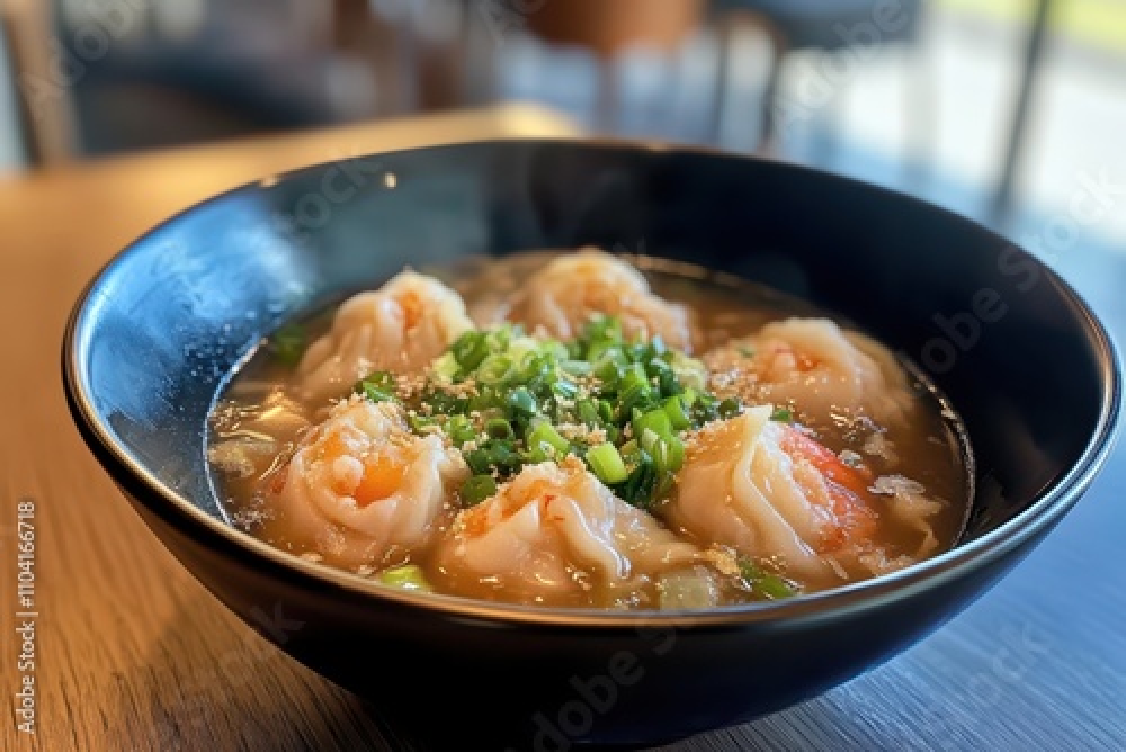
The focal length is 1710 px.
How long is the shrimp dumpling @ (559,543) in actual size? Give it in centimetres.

4.5 cm.

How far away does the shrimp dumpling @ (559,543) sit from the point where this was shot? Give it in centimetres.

29.9 cm.

